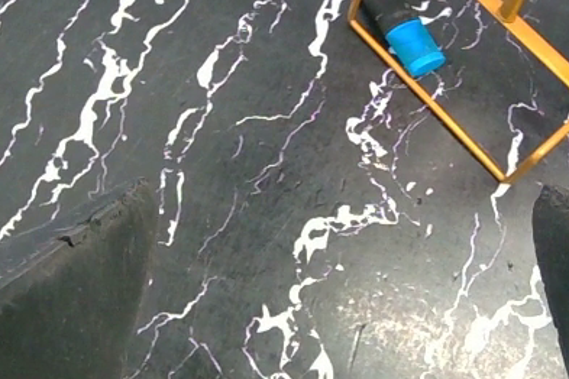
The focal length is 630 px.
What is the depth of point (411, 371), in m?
0.333
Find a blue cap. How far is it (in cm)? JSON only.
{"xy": [409, 39], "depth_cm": 40.0}
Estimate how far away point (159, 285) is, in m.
0.338
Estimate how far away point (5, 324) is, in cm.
8.4
